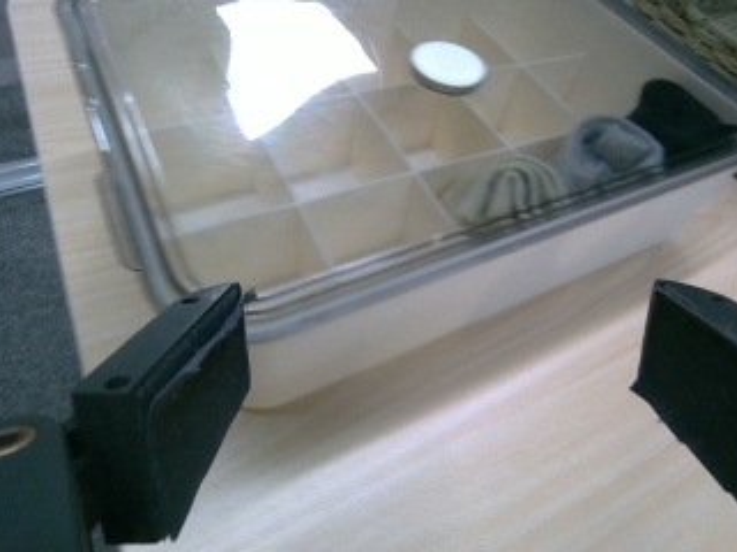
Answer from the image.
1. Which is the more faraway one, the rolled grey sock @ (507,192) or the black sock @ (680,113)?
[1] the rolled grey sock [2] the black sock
2
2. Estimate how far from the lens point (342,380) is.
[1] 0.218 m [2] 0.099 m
1
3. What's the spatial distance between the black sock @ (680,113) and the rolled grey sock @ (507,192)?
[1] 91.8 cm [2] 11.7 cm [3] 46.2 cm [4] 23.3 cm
2
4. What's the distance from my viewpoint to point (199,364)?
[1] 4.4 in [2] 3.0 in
2
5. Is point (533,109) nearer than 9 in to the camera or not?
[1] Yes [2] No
2
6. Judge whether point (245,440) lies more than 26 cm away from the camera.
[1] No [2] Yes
1
